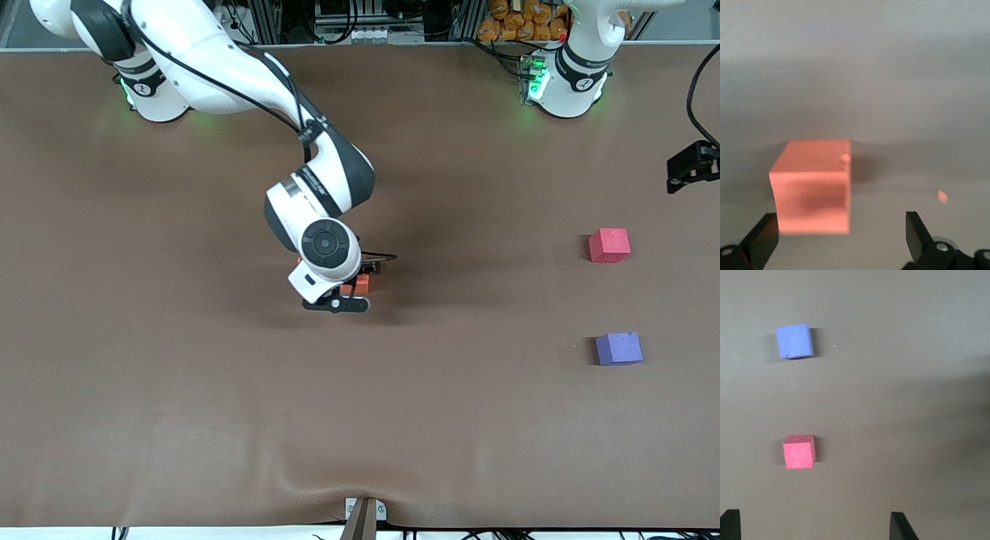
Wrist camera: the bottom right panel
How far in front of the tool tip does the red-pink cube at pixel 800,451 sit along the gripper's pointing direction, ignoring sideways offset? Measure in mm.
393 mm
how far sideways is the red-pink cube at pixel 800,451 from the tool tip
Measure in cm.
Left: 5.9 cm
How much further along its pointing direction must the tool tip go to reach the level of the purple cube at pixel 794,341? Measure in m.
0.354 m
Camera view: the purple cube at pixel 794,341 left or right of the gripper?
Left
